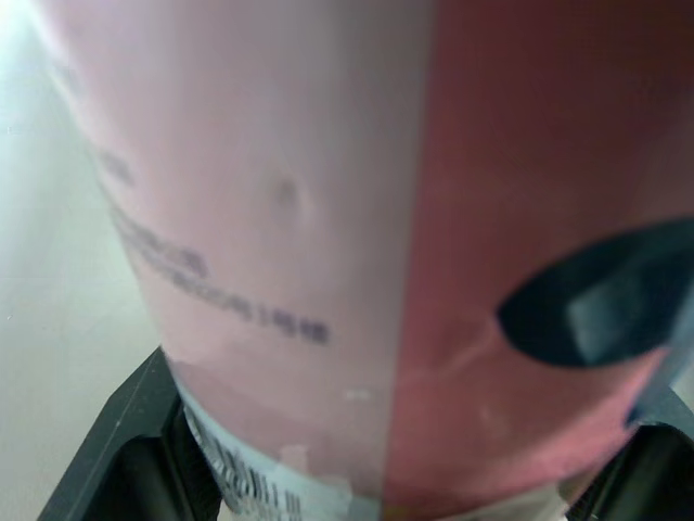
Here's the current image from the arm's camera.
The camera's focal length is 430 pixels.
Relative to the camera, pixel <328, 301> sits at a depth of 5.0 cm.
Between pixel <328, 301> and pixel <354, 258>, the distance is 0.6 cm.
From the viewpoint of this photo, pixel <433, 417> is 5.2 cm away.
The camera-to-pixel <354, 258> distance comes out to 4.8 cm.
